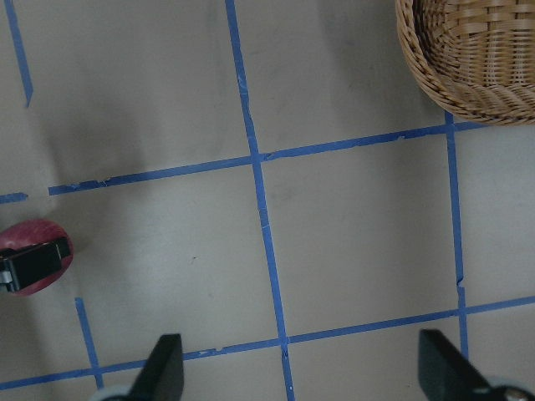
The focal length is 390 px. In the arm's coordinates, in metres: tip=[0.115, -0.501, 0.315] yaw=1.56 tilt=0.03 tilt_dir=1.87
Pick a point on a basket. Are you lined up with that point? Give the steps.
Basket: pixel (469, 49)
Spot straight below the gripper: (271, 221)
Error right in the picture ≈ 0.227 m
Error up in the picture ≈ 0.193 m
Picture right, in the arm's axes = (cos(yaw), sin(yaw)) = (cos(1.56), sin(1.56)) = (0.011, 1.000)
Picture up, in the arm's axes = (-sin(yaw), cos(yaw)) = (-1.000, 0.011)
Move = error right × picture right + error up × picture up = 0.227 × (0.011, 1.000) + 0.193 × (-1.000, 0.011) = (-0.191, 0.229) m
Goal = tip + move = (0.115, -0.501) + (-0.191, 0.229) = (-0.076, -0.272) m
Distance to move = √((-0.191)² + 0.229²) = 0.298 m
Lined up (within 0.02 m)? 0.298 ≥ 0.02, so no
